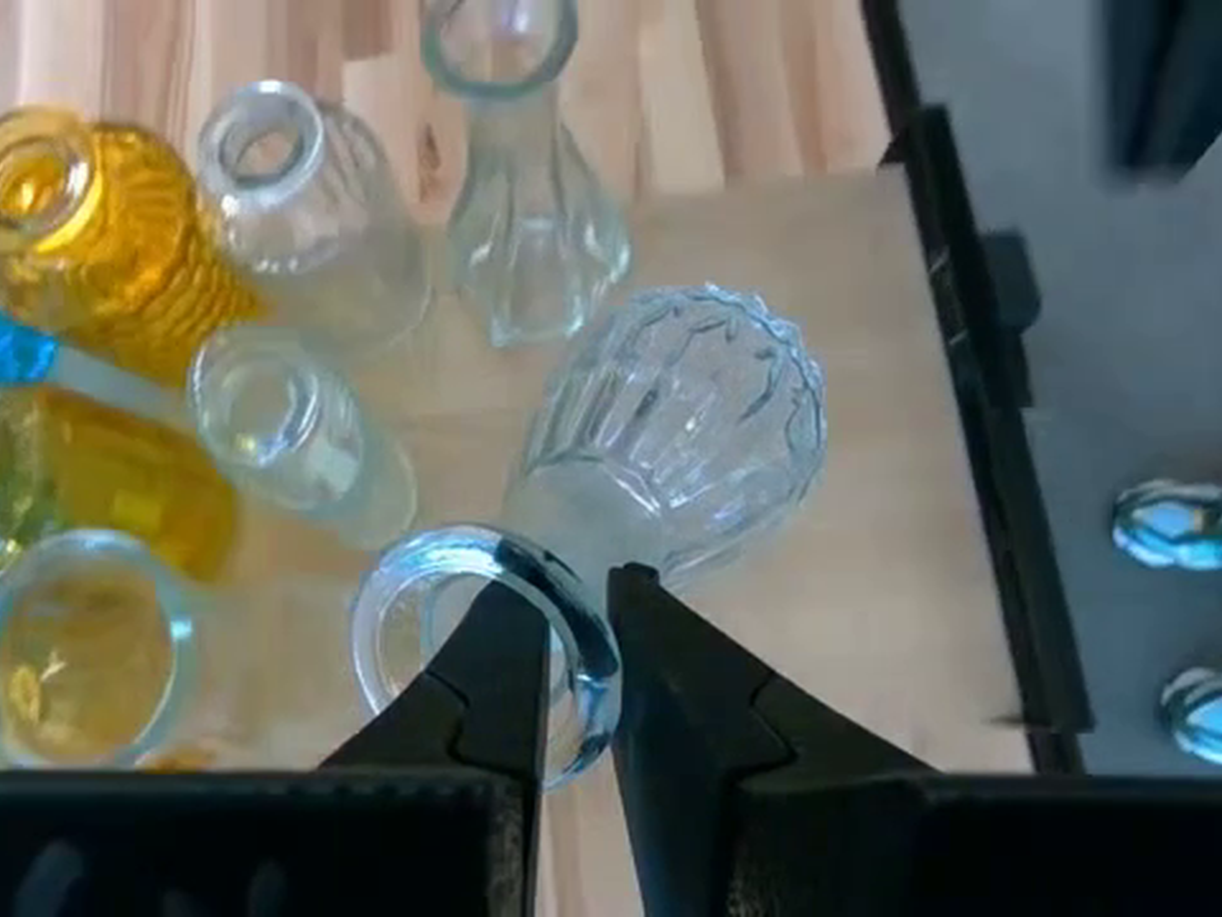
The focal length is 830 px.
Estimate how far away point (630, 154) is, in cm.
48.1
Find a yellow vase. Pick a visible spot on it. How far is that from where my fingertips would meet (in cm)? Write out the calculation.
Where the fingertips would meet: pixel (583, 610), depth ≈ 11.0 cm
Yellow vase: pixel (75, 189), depth ≈ 23.0 cm
Ahead = object depth - fingertip depth = 23.0 - 11.0 = 12.0 cm
Right of the fingertips ≈ -13.1 cm
Down from the fingertips ≈ -9.7 cm
Straight-line distance = sqrt(ahead^2 + right^2 + down^2) = sqrt(12.0^2 + (-13.1)^2 + (-9.7)^2) = 20.2 cm
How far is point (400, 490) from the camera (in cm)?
28.3
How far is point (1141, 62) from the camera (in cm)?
15.4
